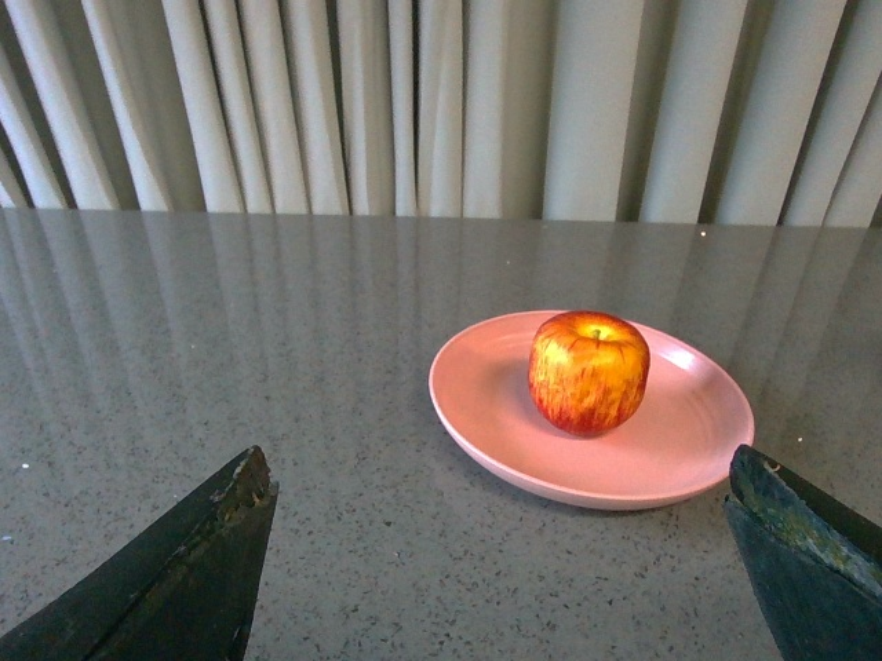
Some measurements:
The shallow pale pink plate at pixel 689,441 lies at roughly 32.7 centimeters from the camera.
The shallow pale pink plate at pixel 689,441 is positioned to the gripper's right.
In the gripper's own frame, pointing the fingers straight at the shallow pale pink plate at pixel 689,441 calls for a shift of 14.0 centimeters right and 14.7 centimeters down.
